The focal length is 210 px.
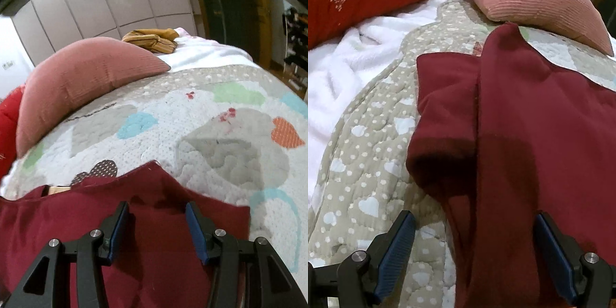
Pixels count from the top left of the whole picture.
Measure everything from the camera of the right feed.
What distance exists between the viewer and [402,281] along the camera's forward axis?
0.095 m

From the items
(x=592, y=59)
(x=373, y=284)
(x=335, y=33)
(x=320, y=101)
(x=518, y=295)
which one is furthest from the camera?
(x=592, y=59)

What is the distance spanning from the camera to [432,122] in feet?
0.421

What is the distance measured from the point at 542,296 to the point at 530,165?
7.2cm

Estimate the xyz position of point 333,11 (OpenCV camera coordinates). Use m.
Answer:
(-0.165, -0.182, 0.185)

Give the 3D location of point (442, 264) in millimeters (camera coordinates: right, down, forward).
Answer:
(-12, 61, 107)

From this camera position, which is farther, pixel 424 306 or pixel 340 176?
pixel 340 176

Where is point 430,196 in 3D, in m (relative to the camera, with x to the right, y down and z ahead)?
(-0.020, 0.027, 0.132)

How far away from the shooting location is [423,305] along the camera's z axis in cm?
8.9

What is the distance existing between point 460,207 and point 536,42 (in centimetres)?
32.2

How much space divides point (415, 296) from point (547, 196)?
0.298 feet

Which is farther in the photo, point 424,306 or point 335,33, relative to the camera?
point 335,33

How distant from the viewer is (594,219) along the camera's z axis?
0.353 ft

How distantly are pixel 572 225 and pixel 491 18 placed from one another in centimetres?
32.4

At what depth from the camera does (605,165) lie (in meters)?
0.126

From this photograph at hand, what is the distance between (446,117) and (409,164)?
3.7 cm

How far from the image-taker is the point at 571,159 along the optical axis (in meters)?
0.123

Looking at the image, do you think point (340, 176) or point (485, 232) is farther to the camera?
point (340, 176)

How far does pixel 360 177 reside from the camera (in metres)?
0.124

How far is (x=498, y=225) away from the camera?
97 millimetres

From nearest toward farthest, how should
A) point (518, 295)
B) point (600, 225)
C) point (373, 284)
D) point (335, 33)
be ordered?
point (373, 284) → point (518, 295) → point (600, 225) → point (335, 33)

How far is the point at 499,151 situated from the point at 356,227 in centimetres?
9.2

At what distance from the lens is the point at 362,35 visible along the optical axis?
0.258 metres
